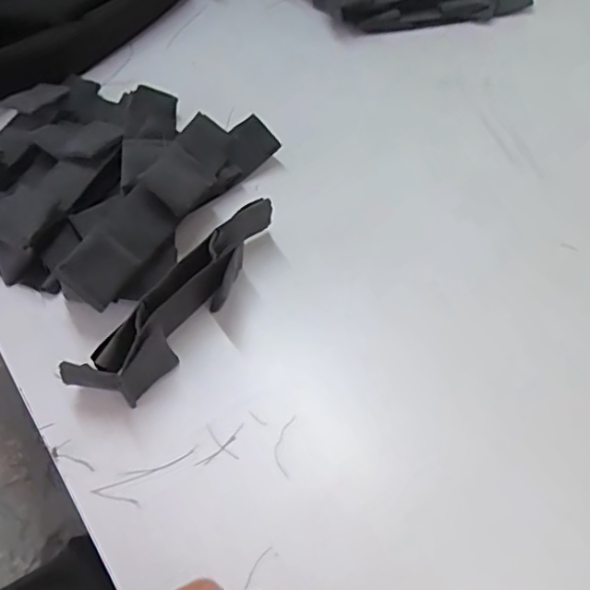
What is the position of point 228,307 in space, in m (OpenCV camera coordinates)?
(-0.054, 0.011, 0.455)

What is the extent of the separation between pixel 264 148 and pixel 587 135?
312 mm

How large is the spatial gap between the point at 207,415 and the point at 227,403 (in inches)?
0.68

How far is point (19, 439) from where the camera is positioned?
123.2 cm

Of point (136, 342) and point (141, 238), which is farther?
point (141, 238)

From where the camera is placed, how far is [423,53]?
627mm

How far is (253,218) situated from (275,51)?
11.02 inches

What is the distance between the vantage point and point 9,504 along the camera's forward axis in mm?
1170

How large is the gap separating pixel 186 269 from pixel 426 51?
1.295ft

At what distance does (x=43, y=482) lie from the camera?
118.1 centimetres

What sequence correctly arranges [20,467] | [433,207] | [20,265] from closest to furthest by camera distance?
[20,265] < [433,207] < [20,467]

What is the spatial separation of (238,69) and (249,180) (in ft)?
0.597

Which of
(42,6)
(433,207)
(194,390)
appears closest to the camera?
(194,390)

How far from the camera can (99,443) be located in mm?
395

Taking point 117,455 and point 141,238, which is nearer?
point 117,455

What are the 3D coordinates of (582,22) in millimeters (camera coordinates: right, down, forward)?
(313, -296, 637)

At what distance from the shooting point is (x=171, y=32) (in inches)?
26.02

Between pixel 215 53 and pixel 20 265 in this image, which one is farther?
pixel 215 53

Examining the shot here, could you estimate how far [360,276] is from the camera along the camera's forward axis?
51.4 cm

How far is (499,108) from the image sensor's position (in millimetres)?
578

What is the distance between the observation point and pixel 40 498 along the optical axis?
1165 millimetres

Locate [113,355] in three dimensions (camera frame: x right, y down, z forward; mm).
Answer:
(-126, 42, 383)

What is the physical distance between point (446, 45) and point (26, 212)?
18.34 inches
